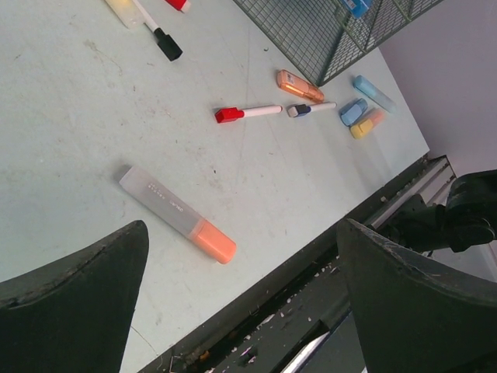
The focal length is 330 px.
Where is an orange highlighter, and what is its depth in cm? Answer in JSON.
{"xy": [140, 184], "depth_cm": 27.8}
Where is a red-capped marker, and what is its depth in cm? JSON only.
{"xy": [229, 114], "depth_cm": 36.2}
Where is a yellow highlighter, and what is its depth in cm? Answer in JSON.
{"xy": [359, 130], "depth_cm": 51.7}
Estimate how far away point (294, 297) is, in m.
0.351
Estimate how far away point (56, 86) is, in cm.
27.2
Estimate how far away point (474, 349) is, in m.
0.061
